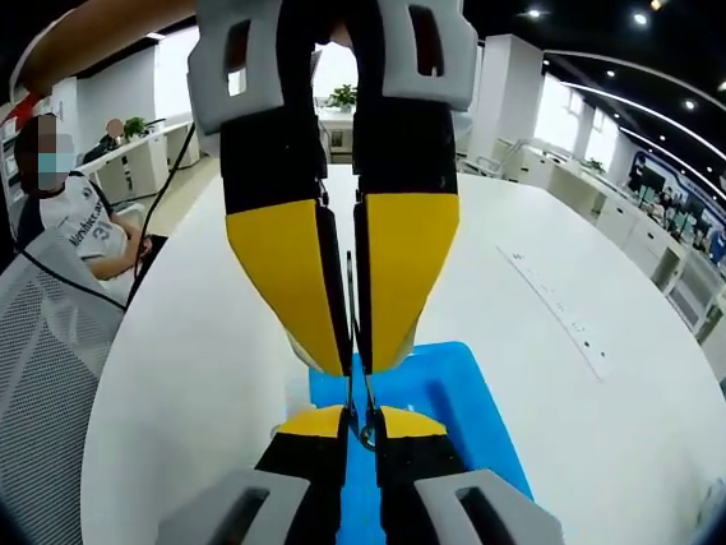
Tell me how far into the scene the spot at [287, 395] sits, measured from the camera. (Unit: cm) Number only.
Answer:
20.4
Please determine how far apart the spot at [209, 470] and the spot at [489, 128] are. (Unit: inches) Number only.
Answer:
170.9
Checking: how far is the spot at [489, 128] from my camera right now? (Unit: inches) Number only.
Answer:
128.2
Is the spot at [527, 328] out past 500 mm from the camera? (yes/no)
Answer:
no
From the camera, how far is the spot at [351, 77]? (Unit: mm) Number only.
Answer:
2932
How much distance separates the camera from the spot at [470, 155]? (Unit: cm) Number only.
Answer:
375.3
